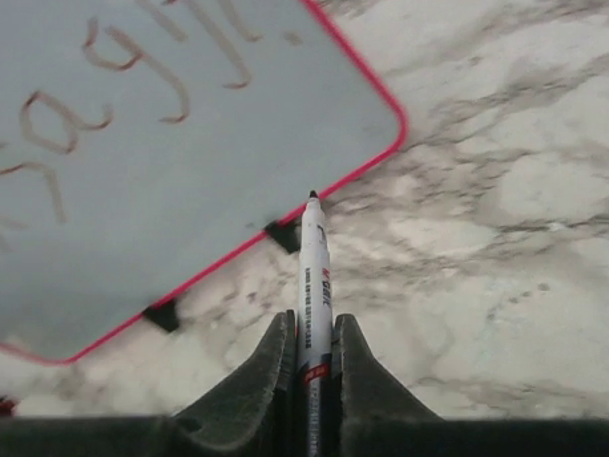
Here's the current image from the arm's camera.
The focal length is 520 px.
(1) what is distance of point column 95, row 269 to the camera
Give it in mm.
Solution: About 426 mm
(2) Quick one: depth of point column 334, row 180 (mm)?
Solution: About 371 mm
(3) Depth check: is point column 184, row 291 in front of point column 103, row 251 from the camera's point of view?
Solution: No
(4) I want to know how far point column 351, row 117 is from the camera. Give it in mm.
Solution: About 335 mm
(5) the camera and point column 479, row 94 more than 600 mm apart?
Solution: No
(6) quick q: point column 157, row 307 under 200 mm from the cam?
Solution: No
